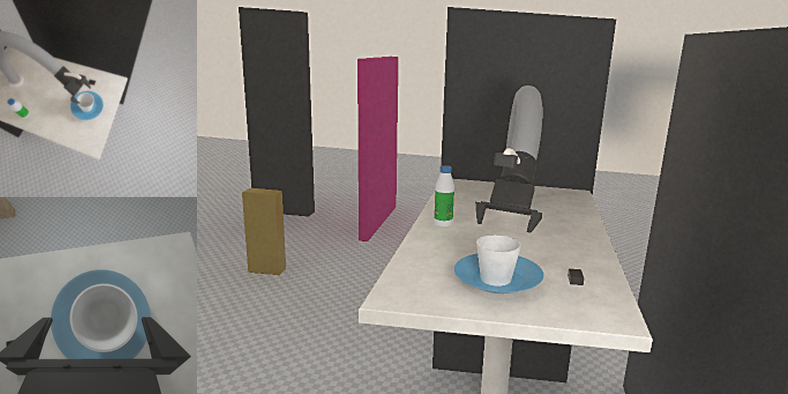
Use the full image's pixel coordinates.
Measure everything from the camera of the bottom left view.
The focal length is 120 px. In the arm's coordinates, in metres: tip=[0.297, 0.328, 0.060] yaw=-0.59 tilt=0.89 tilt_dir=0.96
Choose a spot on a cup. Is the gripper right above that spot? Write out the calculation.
Cup: pixel (103, 317)
Where the gripper would land if lowered vertically: (100, 318)
Error right in the picture ≈ 0.007 m
Error up in the picture ≈ 0.001 m
Picture right, in the arm's axes = (cos(yaw), sin(yaw)) = (cos(-0.59), sin(-0.59)) = (0.831, -0.556)
Picture up, in the arm's axes = (-sin(yaw), cos(yaw)) = (0.556, 0.831)
Move = error right × picture right + error up × picture up = 0.007 × (0.831, -0.556) + 0.001 × (0.556, 0.831) = (0.006, -0.003) m
Goal = tip + move = (0.297, 0.328) + (0.006, -0.003) = (0.303, 0.325) m
Distance to move = √(0.006² + (-0.003)²) = 0.007 m
Lined up (within 0.02 m)? 0.007 < 0.02, so yes
